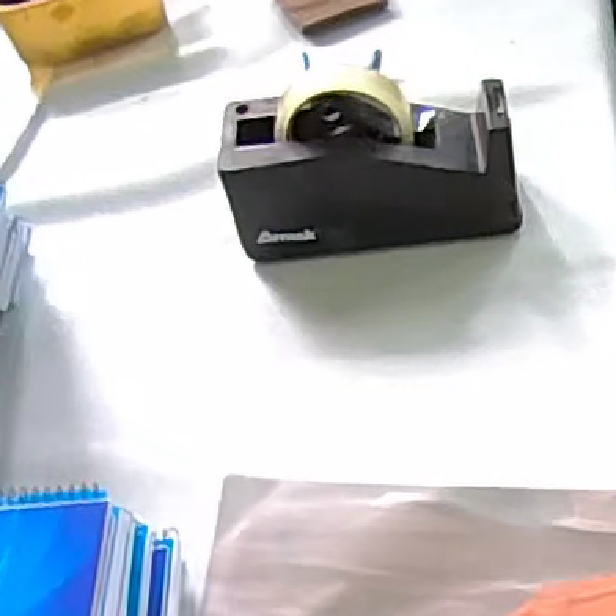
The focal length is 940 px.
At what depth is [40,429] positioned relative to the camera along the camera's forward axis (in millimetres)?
645

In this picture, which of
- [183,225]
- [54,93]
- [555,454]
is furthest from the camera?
[54,93]

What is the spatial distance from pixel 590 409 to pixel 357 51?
0.426 metres

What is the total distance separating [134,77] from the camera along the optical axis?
889mm

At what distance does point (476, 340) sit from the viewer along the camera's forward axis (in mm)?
623

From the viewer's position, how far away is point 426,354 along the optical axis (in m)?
0.623

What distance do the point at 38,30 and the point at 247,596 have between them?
23.79 inches

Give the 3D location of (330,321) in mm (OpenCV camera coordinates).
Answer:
(16, 10, 656)

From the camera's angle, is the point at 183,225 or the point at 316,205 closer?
the point at 316,205

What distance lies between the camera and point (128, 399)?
2.159ft

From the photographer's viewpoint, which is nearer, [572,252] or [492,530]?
[492,530]

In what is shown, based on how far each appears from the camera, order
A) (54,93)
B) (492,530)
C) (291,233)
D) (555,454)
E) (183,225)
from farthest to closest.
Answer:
(54,93) > (183,225) > (291,233) > (555,454) > (492,530)

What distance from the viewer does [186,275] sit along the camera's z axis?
0.717 metres

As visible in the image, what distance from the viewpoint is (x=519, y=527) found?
517mm

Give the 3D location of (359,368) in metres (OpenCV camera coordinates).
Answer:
(0.035, 0.041, 0.626)

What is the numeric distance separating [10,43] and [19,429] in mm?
456

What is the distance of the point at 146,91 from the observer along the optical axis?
2.824ft

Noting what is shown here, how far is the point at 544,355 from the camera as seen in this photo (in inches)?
24.25

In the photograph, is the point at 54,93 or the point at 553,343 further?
the point at 54,93

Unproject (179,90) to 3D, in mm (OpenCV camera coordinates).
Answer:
(-111, -191, 841)

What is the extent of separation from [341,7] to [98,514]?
1.877ft

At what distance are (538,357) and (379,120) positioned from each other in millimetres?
193

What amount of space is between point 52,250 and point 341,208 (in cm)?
24.6
